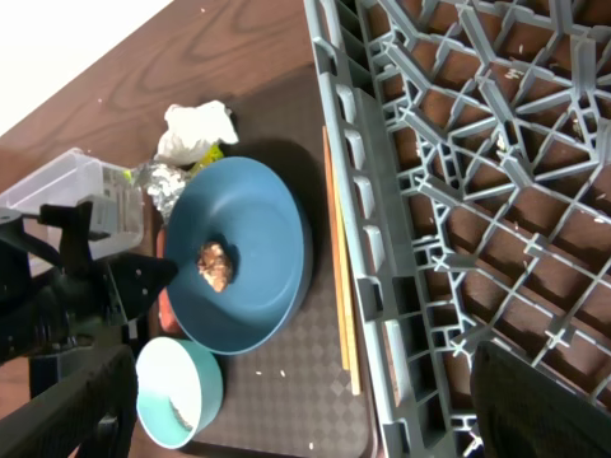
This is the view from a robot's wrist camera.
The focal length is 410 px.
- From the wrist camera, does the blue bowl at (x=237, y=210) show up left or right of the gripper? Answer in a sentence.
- Relative to my fingers, the blue bowl at (x=237, y=210) is on my left.
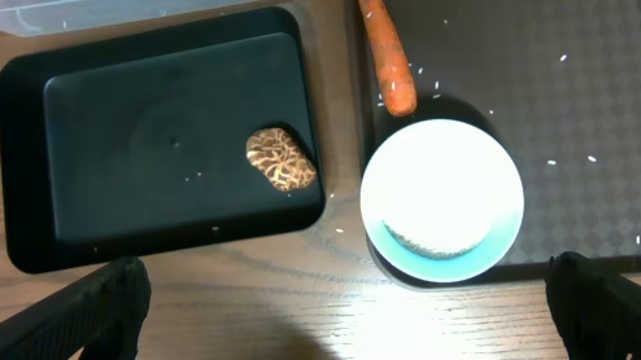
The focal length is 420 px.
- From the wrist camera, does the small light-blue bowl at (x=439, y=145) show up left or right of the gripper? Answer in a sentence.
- Relative to my fingers, the small light-blue bowl at (x=439, y=145) is on my right.
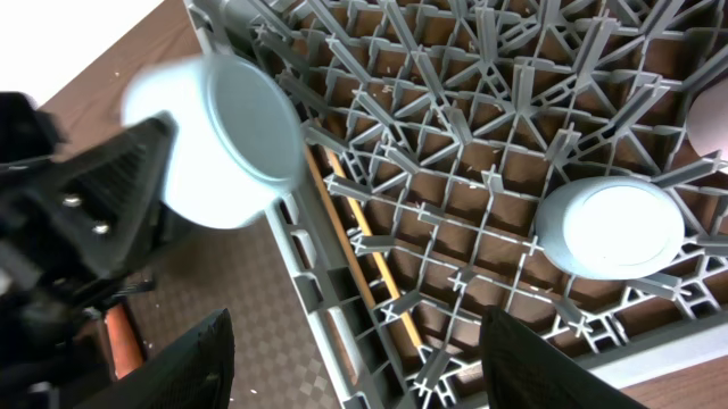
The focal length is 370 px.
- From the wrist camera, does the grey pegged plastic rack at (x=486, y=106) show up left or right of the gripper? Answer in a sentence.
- Relative to my fingers, the grey pegged plastic rack at (x=486, y=106) is on my right.
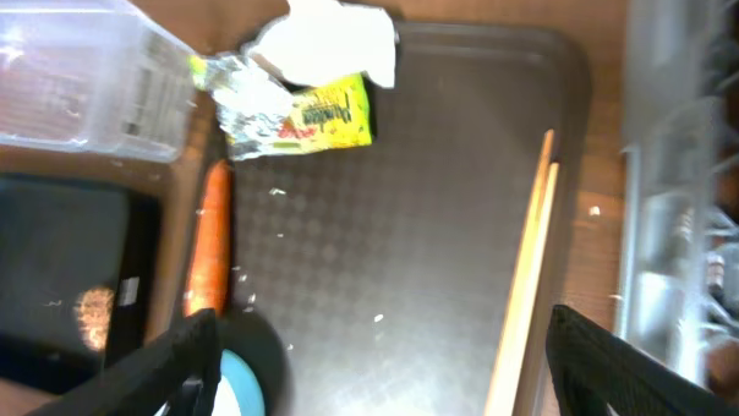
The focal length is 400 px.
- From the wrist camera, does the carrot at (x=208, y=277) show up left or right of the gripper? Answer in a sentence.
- Relative to my fingers, the carrot at (x=208, y=277) is on my left.
